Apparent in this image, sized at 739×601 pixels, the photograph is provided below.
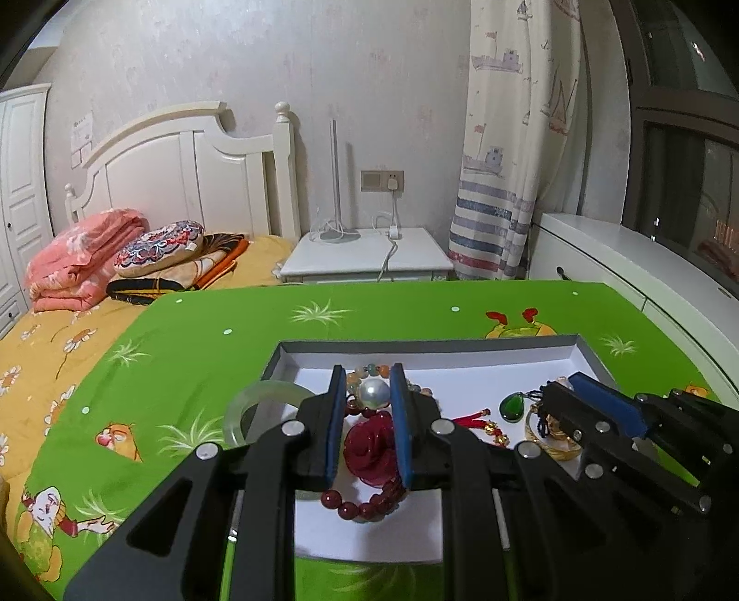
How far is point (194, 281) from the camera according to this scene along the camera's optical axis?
754mm

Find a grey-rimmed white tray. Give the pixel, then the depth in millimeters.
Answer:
(425,346), 236 millimeters

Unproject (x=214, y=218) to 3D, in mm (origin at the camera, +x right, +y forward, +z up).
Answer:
(-679, 1084, 377)

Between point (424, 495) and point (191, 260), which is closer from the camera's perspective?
point (424, 495)

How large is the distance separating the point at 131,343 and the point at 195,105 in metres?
1.081

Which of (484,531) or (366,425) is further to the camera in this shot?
(366,425)

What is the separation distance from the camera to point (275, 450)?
6.9cm

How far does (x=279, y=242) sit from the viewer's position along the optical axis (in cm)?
103.9

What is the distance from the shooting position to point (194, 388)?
0.223m

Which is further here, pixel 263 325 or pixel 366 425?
pixel 263 325

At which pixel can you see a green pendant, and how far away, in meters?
(511, 408), 0.191 meters

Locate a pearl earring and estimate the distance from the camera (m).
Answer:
[375,393], 0.120 m

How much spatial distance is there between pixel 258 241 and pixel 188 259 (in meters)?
0.301

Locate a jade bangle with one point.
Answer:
(257, 397)

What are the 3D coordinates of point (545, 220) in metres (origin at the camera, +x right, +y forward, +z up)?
(0.448, 0.600, 0.211)

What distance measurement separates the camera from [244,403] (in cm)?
15.3

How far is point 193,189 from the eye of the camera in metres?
1.006

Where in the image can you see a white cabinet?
(624, 259)

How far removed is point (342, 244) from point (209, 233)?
0.640m

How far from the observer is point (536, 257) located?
669 mm

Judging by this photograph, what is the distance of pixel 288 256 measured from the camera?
0.976 meters

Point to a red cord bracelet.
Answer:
(473, 420)

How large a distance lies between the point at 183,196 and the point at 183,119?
0.360 m
